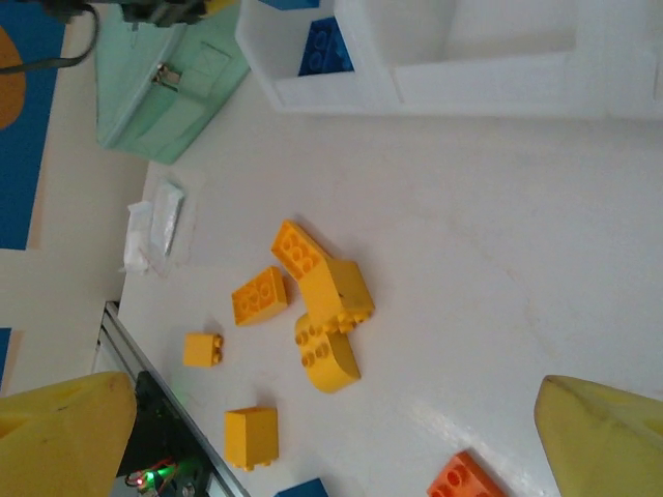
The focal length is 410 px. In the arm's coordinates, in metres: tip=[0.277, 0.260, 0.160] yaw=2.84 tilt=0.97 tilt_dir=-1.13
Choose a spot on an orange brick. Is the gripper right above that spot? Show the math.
Orange brick: pixel (463, 478)
Spot straight below the gripper: (548, 358)
Error right in the picture ≈ -0.041 m
Error up in the picture ≈ -0.062 m
Picture right, in the arm's axes = (cos(yaw), sin(yaw)) = (cos(2.84), sin(2.84)) = (-0.955, 0.297)
Picture up, in the arm's axes = (-sin(yaw), cos(yaw)) = (-0.297, -0.955)
Move = error right × picture right + error up × picture up = -0.041 × (-0.955, 0.297) + (-0.062) × (-0.297, -0.955) = (0.058, 0.047) m
Target = tip + move = (0.277, 0.260) + (0.058, 0.047) = (0.335, 0.307) m
Distance to move = √(0.058² + 0.047²) = 0.075 m
Lined up (within 0.02 m)? 0.075 ≥ 0.02, so no
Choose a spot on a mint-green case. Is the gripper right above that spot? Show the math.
Mint-green case: pixel (150, 114)
Spot straight below the gripper: (548, 358)
Error right in the picture ≈ -0.361 m
Error up in the picture ≈ 0.242 m
Picture right, in the arm's axes = (cos(yaw), sin(yaw)) = (cos(2.84), sin(2.84)) = (-0.955, 0.297)
Picture up, in the arm's axes = (-sin(yaw), cos(yaw)) = (-0.297, -0.955)
Move = error right × picture right + error up × picture up = -0.361 × (-0.955, 0.297) + 0.242 × (-0.297, -0.955) = (0.273, -0.338) m
Target = tip + move = (0.277, 0.260) + (0.273, -0.338) = (0.550, -0.078) m
Distance to move = √(0.273² + (-0.338)²) = 0.434 m
Lined up (within 0.02 m)? 0.434 ≥ 0.02, so no
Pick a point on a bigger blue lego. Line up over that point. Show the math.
Bigger blue lego: pixel (325, 52)
Spot straight below the gripper: (548, 358)
Error right in the picture ≈ -0.131 m
Error up in the picture ≈ 0.221 m
Picture right, in the arm's axes = (cos(yaw), sin(yaw)) = (cos(2.84), sin(2.84)) = (-0.955, 0.297)
Picture up, in the arm's axes = (-sin(yaw), cos(yaw)) = (-0.297, -0.955)
Move = error right × picture right + error up × picture up = -0.131 × (-0.955, 0.297) + 0.221 × (-0.297, -0.955) = (0.059, -0.250) m
Target = tip + move = (0.277, 0.260) + (0.059, -0.250) = (0.336, 0.010) m
Distance to move = √(0.059² + (-0.250)²) = 0.257 m
Already lined up (within 0.02 m)? 0.257 ≥ 0.02, so no
